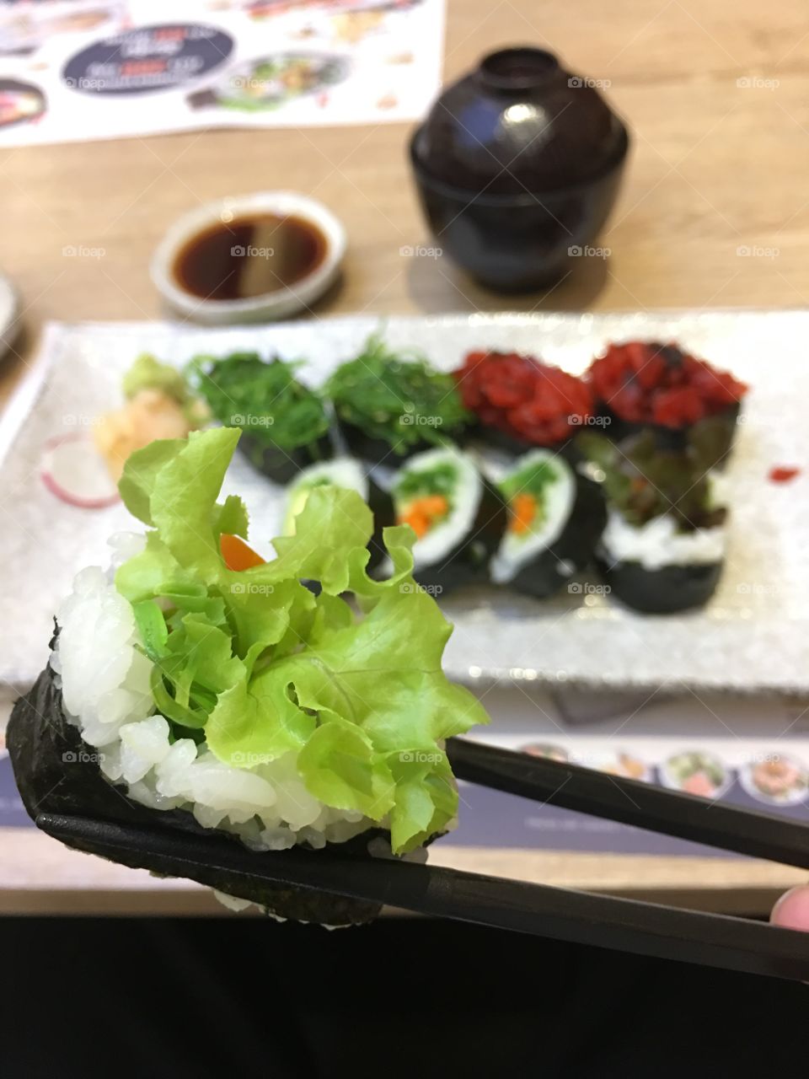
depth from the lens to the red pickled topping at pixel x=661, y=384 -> 460 millimeters
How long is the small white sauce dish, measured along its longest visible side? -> 88 millimeters
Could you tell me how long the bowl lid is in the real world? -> 80 millimeters
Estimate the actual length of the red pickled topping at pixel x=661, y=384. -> 59 millimeters
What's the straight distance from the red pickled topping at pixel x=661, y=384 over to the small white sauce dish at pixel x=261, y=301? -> 183 millimeters
